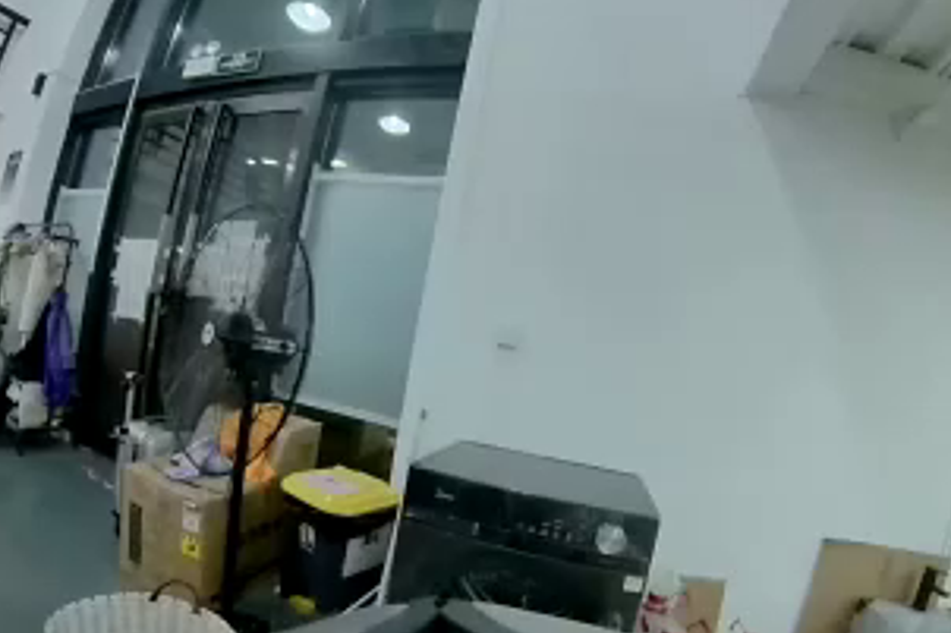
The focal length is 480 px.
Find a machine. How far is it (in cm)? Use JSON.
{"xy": [518, 530], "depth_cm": 104.2}
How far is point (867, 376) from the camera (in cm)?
142.4
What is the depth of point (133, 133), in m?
2.956
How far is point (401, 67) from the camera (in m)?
2.266
